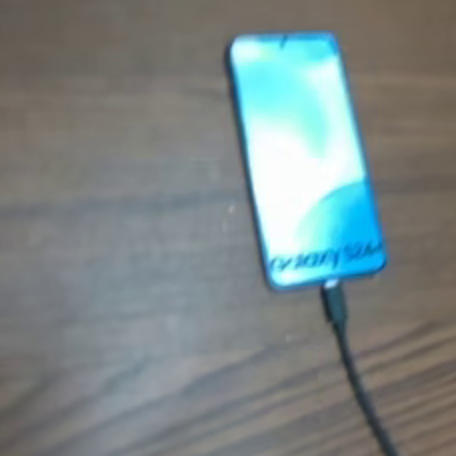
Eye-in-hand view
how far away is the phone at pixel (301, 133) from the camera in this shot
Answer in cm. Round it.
Close to 41 centimeters.
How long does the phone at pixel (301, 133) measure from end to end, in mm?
Roughly 160 millimeters.
